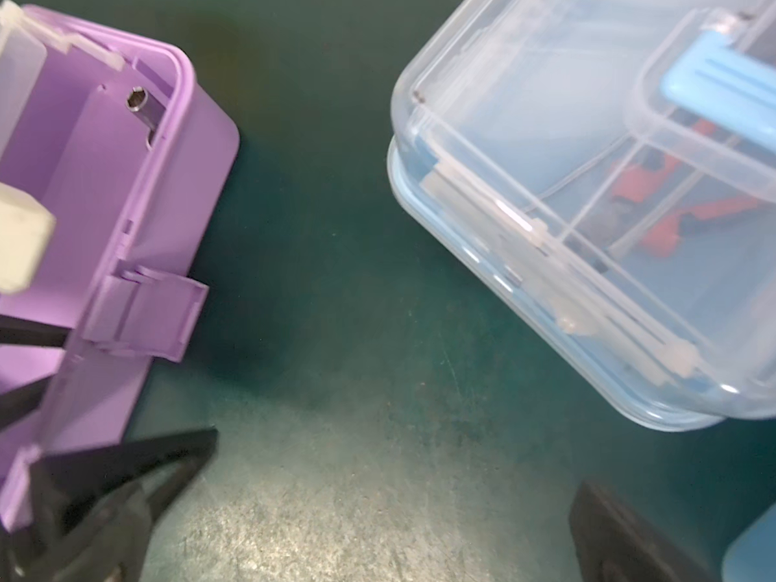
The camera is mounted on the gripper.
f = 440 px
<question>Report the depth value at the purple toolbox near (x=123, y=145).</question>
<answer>Approximately 0.327 m</answer>
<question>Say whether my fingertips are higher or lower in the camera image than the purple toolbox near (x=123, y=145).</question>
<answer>Lower</answer>
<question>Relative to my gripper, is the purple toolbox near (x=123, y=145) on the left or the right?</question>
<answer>Left</answer>
